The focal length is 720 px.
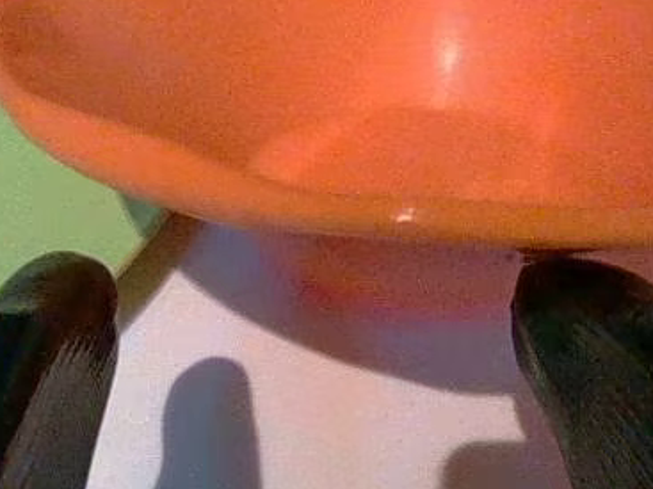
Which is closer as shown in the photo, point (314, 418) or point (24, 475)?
point (24, 475)

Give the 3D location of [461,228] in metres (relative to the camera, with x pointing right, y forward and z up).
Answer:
(0.015, 0.085, 0.002)

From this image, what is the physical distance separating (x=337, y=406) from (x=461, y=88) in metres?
0.11

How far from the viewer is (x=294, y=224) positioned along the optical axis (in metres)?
0.09

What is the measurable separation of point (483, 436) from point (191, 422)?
0.05 m

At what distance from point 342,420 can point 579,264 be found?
5.9 centimetres

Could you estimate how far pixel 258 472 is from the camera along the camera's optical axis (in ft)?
0.42

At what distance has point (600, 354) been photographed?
0.270 ft

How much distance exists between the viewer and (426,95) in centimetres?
21.1

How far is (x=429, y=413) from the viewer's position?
0.452 ft

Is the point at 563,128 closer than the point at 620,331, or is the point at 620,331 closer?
the point at 620,331

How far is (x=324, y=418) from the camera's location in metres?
0.14

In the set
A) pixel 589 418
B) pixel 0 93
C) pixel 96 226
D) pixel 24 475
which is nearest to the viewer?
pixel 24 475

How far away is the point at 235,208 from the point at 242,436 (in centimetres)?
6.1

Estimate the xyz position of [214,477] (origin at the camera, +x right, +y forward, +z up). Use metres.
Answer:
(-0.020, 0.126, -0.041)

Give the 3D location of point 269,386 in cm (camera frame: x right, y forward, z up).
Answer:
(-1.1, 14.2, -2.8)

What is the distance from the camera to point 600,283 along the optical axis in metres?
0.09

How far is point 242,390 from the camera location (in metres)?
0.14

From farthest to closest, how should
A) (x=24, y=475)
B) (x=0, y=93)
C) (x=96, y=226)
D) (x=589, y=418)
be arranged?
(x=96, y=226), (x=0, y=93), (x=589, y=418), (x=24, y=475)

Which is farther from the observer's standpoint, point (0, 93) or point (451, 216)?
point (0, 93)

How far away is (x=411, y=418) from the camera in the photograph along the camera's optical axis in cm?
13.7

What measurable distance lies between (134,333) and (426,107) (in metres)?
0.11

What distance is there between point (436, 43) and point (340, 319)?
0.10 metres
